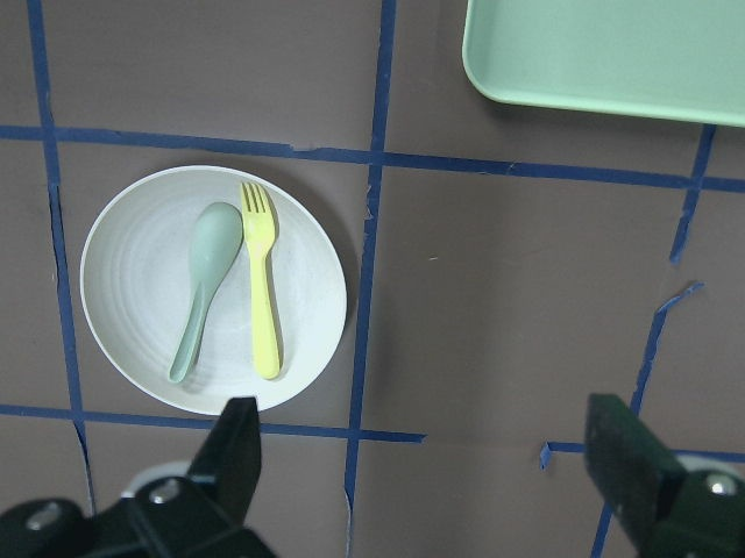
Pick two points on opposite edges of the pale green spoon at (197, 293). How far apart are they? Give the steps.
Physical size ≈ 15.0 cm
Edge pixels: (169, 380), (228, 203)
Size in pixels = sqrt((228 - 169)^2 + (380 - 203)^2) = 187 px
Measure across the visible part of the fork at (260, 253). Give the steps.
Physical size ≈ 15.5 cm
Edge pixels: (256, 184), (268, 378)
Size in pixels = sqrt((268 - 256)^2 + (378 - 184)^2) = 194 px
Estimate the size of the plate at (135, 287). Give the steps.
Physical size ≈ 19.6 cm
Edge pixels: (80, 290), (345, 290)
Size in pixels = 345 - 80 = 265 px
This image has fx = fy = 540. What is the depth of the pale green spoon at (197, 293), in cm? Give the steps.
Distance from the camera = focal length * physical size / size in pixels = 540 * 15.0 / 187 = 43.3 cm
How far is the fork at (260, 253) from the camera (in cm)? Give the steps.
Distance from the camera = focal length * physical size / size in pixels = 540 * 15.5 / 194 = 43.1 cm
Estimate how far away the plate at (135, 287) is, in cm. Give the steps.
Distance from the camera = focal length * physical size / size in pixels = 540 * 19.6 / 265 = 39.9 cm
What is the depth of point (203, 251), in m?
0.405
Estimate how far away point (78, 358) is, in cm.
45.3
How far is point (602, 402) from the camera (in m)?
0.136
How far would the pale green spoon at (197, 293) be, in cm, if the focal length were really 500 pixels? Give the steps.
Distance from the camera = focal length * physical size / size in pixels = 500 * 15.0 / 187 = 40.1 cm
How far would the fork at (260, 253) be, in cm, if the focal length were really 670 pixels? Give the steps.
Distance from the camera = focal length * physical size / size in pixels = 670 * 15.5 / 194 = 53.5 cm
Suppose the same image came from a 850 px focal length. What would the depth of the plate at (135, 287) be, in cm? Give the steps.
Distance from the camera = focal length * physical size / size in pixels = 850 * 19.6 / 265 = 62.9 cm
